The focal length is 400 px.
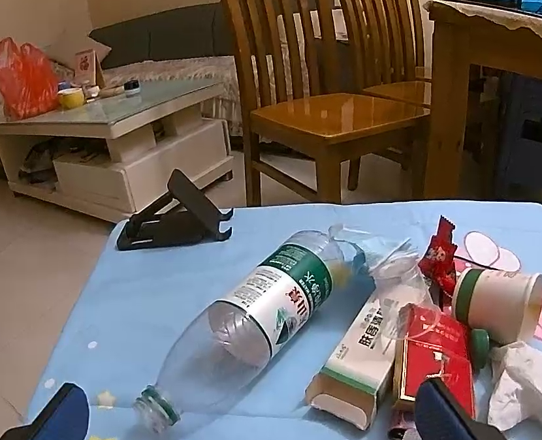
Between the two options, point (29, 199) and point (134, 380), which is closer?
point (134, 380)

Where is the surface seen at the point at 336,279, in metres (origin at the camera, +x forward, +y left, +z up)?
(0.357, -0.060, -0.053)

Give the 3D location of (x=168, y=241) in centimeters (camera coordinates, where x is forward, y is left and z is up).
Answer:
(49.5, 13.0, -2.6)

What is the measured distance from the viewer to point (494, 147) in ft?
4.829

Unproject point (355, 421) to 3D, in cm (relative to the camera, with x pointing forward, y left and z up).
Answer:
(25.2, -6.2, -14.0)

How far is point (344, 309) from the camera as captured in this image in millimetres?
376

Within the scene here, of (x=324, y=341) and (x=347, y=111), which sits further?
(x=347, y=111)

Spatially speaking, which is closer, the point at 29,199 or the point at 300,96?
the point at 300,96

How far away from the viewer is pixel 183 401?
10.46 inches

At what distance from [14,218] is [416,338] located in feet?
6.805

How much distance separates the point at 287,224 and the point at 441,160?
67.4 cm

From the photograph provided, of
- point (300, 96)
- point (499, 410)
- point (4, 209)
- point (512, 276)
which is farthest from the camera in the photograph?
point (4, 209)

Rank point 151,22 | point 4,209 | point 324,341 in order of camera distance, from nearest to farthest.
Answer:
1. point 324,341
2. point 4,209
3. point 151,22

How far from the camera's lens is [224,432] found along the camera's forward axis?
26.4 cm

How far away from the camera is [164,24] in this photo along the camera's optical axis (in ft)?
9.320

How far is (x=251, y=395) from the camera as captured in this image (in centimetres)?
29.4

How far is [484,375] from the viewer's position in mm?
283

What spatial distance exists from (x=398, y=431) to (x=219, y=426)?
0.435 feet

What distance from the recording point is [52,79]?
1.702 metres

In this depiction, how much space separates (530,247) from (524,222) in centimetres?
6.6

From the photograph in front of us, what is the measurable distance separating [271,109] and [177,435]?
1.067 m

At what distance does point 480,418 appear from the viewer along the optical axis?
249 mm

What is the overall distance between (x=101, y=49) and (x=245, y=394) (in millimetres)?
3585
